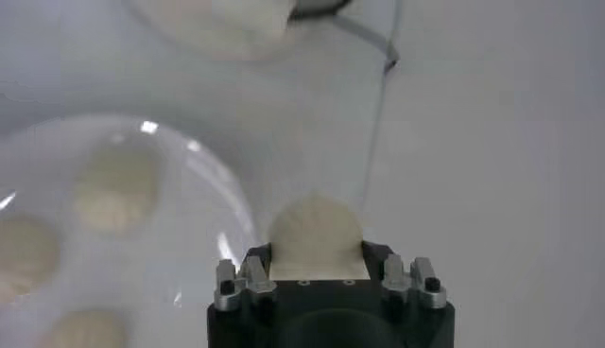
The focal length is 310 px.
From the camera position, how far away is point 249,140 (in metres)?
0.428

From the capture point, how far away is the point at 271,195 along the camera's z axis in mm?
444

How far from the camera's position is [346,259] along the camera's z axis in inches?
8.89

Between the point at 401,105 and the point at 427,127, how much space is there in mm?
77

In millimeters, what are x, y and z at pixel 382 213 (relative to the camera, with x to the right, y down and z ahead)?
(133, 57, 536)

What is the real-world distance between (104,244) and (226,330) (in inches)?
11.11

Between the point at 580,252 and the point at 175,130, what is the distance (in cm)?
97.6

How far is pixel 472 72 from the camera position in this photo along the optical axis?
65.9 cm

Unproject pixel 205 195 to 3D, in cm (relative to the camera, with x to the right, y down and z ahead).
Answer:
(-12.3, 1.9, 38.5)

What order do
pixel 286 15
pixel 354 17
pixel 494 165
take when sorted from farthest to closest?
pixel 494 165 → pixel 354 17 → pixel 286 15

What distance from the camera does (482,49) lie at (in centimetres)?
67.7

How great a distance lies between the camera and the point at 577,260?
77.1cm

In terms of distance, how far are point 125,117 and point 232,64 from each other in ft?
0.494

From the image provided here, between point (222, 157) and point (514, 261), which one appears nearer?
point (222, 157)

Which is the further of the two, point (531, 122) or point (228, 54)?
point (531, 122)

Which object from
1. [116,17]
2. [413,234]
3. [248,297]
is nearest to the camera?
[248,297]

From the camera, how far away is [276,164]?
448 millimetres

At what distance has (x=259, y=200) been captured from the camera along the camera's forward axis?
1.426 ft

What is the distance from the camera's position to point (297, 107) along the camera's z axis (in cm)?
46.5

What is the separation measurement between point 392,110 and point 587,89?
0.648m

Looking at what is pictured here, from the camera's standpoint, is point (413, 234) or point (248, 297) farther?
point (413, 234)

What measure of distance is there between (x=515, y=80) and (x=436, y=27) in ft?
0.940

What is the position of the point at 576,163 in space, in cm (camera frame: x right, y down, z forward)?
(68.2, -4.2, 77.4)
